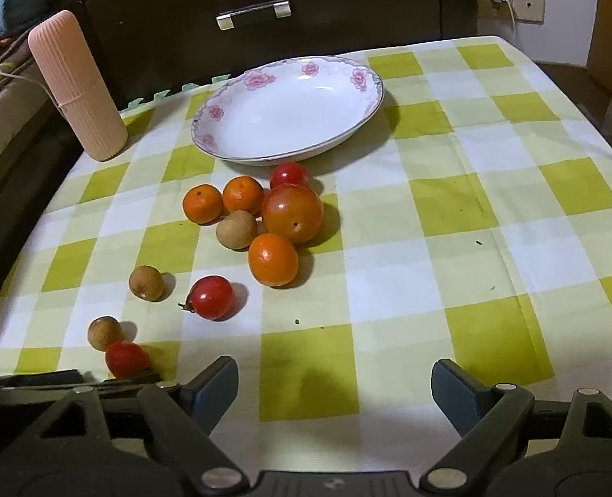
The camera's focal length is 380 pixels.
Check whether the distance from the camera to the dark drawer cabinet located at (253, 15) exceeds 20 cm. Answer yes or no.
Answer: yes
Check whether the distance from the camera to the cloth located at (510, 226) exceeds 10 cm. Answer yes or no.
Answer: yes
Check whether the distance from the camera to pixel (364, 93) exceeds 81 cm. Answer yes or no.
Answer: no
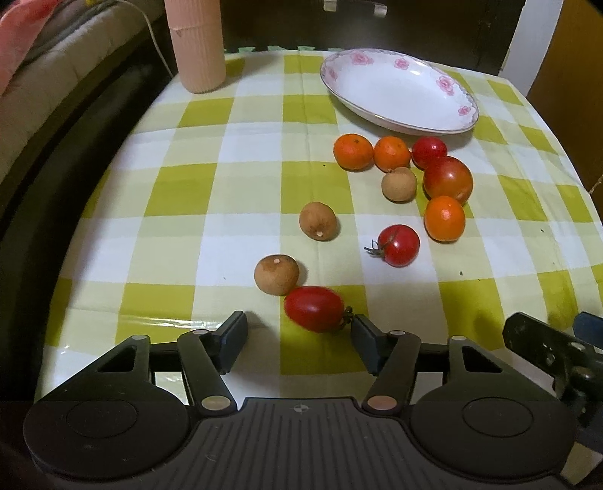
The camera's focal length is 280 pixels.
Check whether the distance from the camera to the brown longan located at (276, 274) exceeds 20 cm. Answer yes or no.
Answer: no
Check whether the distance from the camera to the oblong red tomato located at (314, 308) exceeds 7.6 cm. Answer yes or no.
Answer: yes
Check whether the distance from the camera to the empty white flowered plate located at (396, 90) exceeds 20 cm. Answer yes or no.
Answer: yes
